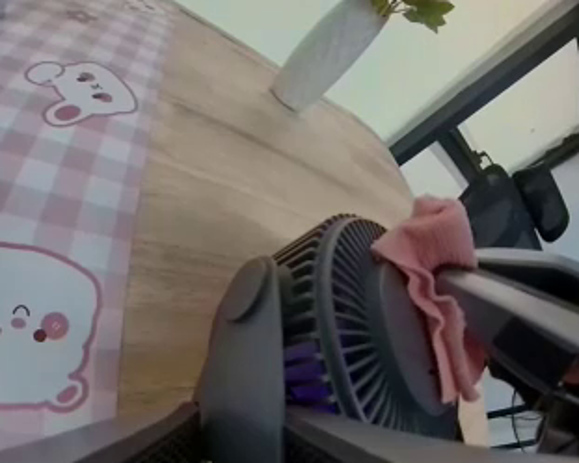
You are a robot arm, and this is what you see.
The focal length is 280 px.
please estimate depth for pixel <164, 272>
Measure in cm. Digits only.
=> 14.9
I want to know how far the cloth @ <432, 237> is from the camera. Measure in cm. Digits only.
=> 13.7
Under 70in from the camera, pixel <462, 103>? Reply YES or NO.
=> YES.
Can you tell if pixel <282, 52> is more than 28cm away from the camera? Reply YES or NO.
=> YES.
